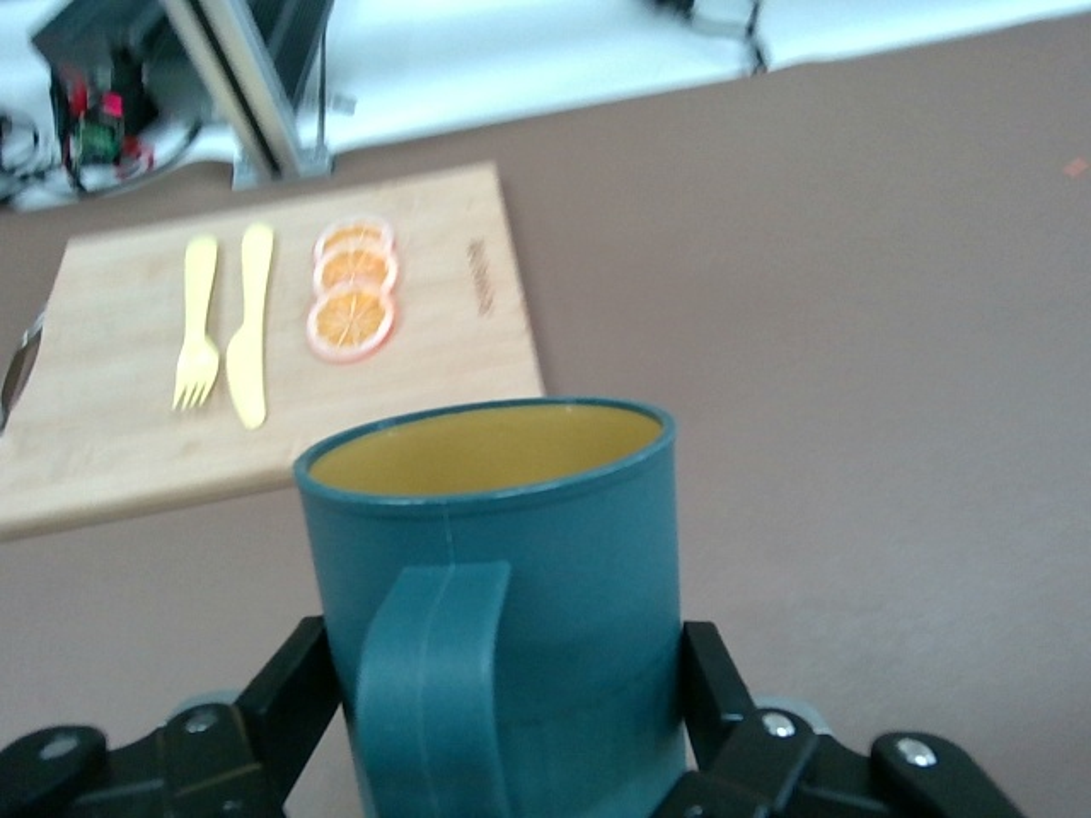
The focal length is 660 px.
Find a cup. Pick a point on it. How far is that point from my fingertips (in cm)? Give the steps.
Where the fingertips would meet: at (509, 665), depth ≈ 16.4 cm
Cup: at (495, 541), depth ≈ 10.3 cm
Ahead = object depth − fingertip depth = 10.3 − 16.4 = -6.1 cm
Right of the fingertips ≈ 0.2 cm
Down from the fingertips ≈ -4.3 cm
Distance = √(ahead² + right² + down²) = √((-6.1)² + 0.2² + (-4.3)²) = 7.5 cm
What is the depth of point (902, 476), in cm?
35.4
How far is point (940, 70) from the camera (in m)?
0.557
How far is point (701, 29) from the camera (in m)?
0.643
